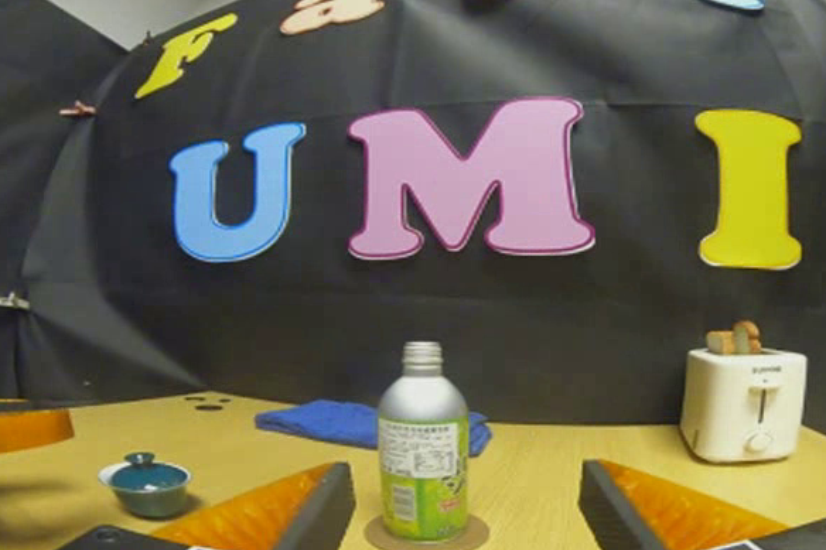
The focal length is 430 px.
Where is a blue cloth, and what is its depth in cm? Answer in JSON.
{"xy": [337, 423], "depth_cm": 57.7}
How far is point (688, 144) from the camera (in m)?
0.51
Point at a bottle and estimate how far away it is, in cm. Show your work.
Position in the image: (425, 419)
Endpoints: (378, 441), (468, 441)
Apparent size = 468 - 378 = 90 px
Physical size ~ 6.2 cm
Distance = focal length * physical size / apparent size = 430 * 6.2 / 90 = 29.6 cm
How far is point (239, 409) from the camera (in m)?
0.68
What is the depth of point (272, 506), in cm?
10.6
